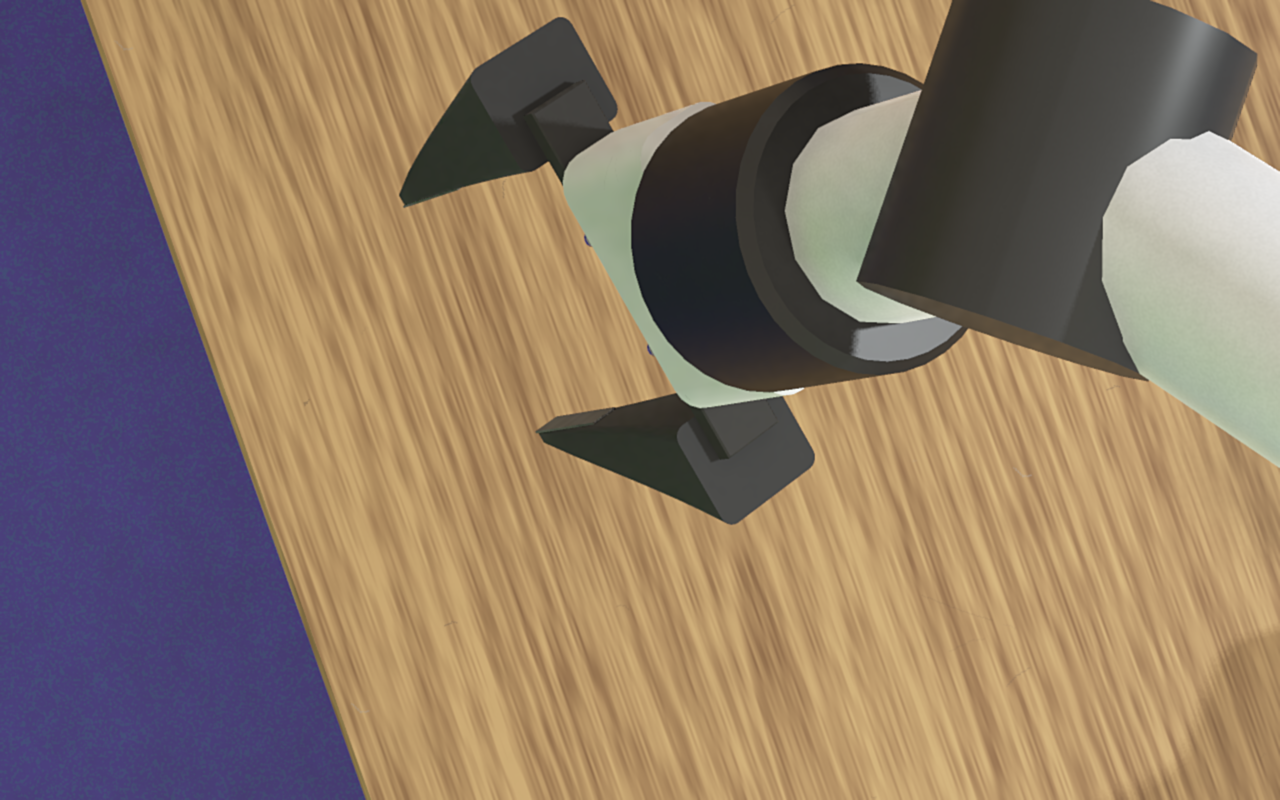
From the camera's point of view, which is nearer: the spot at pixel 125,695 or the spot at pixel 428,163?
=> The spot at pixel 428,163 is in front.
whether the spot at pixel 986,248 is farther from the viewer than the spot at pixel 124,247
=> no
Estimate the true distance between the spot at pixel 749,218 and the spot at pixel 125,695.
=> About 1.099 m apart.
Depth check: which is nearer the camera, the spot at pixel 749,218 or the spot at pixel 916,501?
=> The spot at pixel 749,218 is closest.
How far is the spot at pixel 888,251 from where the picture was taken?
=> That's 0.621 m.
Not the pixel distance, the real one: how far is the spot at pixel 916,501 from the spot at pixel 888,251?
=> That's roughly 0.381 m.
